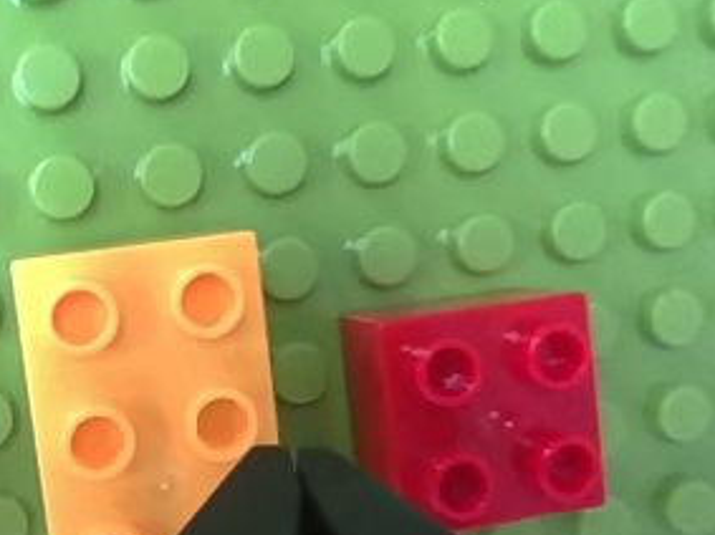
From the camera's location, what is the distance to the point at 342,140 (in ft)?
0.51

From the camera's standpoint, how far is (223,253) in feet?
0.42

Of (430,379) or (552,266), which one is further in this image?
(552,266)

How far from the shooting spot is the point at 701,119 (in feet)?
0.57

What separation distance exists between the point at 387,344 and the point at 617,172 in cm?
5.6

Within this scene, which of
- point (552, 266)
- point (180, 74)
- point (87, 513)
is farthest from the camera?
point (552, 266)

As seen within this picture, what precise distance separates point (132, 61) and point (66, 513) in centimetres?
6.5

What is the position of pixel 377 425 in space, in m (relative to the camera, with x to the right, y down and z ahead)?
(0.003, 0.023, 0.143)

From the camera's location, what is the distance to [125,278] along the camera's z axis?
0.408ft

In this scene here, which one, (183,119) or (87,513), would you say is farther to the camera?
(183,119)

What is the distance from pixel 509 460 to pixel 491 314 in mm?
21

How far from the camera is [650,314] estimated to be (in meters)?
0.17

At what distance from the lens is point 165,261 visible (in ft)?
0.41

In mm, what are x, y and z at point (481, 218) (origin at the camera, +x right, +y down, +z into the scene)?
(19, -8, 160)

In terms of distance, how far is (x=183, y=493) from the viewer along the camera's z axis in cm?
12.8

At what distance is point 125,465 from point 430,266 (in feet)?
0.20

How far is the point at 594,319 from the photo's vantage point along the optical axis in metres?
0.17

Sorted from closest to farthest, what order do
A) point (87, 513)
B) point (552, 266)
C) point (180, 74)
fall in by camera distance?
point (87, 513) → point (180, 74) → point (552, 266)

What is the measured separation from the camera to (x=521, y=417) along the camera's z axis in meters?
0.15

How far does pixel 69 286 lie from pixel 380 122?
0.06 metres

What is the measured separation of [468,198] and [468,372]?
3.3cm

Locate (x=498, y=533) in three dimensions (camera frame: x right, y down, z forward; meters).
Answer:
(0.022, 0.042, 0.161)
